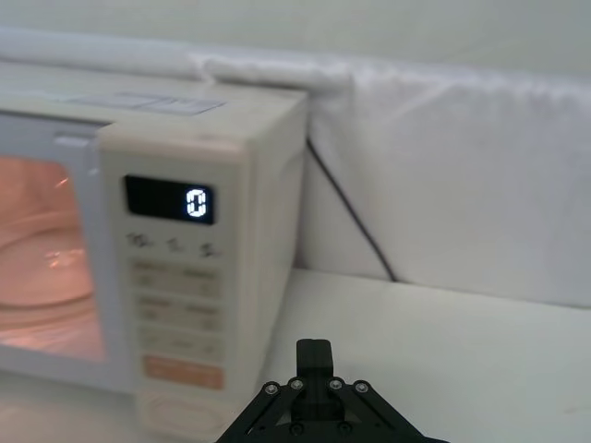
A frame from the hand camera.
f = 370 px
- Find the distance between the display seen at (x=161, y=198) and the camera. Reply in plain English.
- 19.9 centimetres from the camera.
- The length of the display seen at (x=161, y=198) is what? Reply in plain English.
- Estimated 5.0 centimetres.
